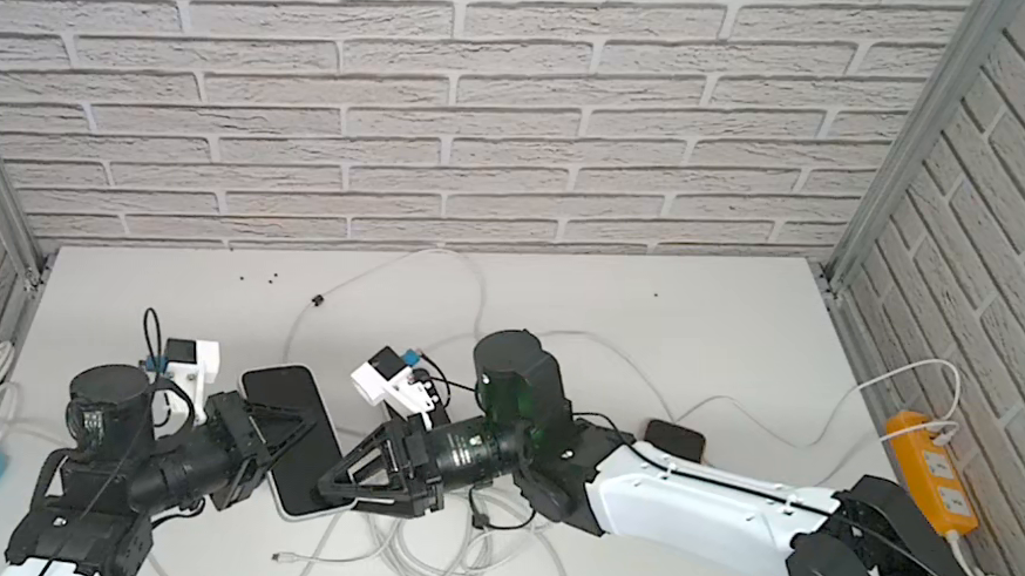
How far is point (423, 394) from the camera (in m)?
0.776
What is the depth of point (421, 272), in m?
1.227
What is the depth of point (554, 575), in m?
0.934
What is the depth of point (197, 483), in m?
0.682
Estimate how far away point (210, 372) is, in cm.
75.0
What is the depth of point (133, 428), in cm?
62.0
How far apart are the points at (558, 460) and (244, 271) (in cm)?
67.2
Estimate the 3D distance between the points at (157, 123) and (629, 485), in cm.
76.4
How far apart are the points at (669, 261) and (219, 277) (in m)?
0.657
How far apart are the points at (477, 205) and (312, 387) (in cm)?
50.2
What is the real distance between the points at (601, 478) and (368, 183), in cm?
63.2
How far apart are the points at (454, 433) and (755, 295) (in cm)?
67.4
